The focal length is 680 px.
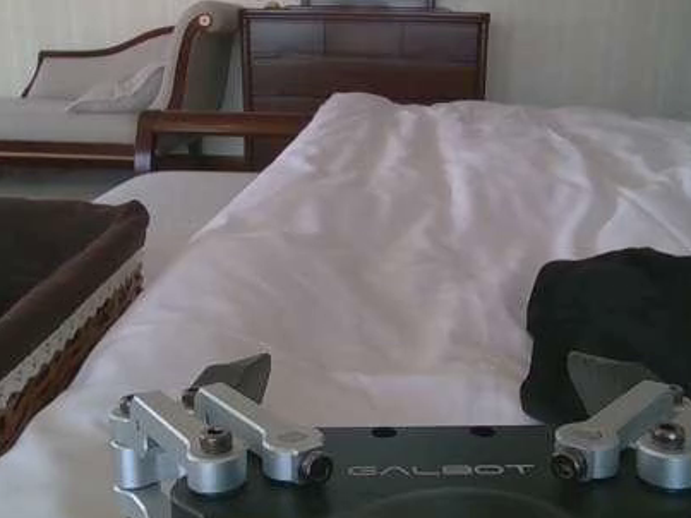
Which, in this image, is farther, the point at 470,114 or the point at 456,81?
the point at 456,81

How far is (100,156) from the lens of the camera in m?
2.900

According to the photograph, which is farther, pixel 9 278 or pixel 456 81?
pixel 456 81

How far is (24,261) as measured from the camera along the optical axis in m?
0.587

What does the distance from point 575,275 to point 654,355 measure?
12.6cm

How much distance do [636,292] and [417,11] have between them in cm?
278.3

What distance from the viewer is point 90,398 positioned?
0.330 metres

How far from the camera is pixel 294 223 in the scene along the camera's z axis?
622 millimetres

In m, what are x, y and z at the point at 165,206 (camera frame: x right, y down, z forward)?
(-0.363, -0.107, 1.386)

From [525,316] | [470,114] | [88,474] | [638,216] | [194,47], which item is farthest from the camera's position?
[194,47]

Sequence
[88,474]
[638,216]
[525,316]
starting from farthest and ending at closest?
[638,216]
[525,316]
[88,474]

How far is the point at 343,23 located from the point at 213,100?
71.9 centimetres

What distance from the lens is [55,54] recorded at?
11.246ft

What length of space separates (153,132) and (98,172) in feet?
5.770

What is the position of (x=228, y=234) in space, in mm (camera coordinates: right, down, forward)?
(-98, -22, 580)

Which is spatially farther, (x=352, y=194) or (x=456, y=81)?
(x=456, y=81)

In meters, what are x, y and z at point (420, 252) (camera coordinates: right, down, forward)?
(0.069, -0.006, 0.612)

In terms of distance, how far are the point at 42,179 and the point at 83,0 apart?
3.114ft

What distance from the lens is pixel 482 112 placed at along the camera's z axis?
146.9 centimetres

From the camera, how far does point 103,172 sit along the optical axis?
3.313 m

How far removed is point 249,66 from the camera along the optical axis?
304.0 centimetres

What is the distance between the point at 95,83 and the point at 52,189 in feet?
2.019

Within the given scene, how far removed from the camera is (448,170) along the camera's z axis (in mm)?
914
